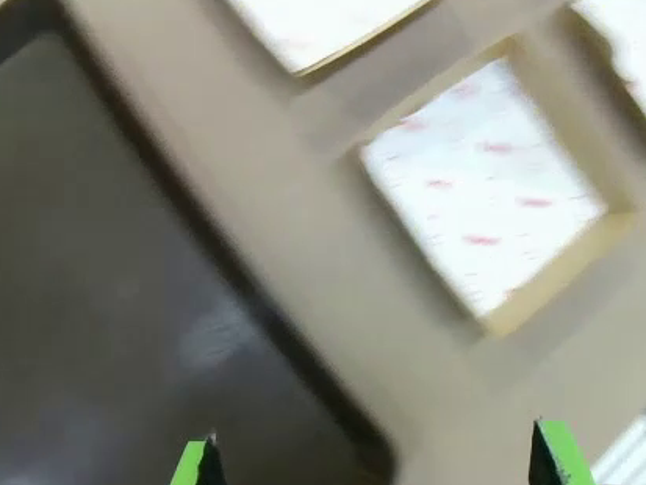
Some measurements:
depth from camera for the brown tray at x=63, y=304 31.7 cm.
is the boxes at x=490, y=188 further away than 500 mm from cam No.
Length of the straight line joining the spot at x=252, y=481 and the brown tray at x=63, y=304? 15.5 cm.
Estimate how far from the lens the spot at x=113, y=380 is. 31.5 cm.
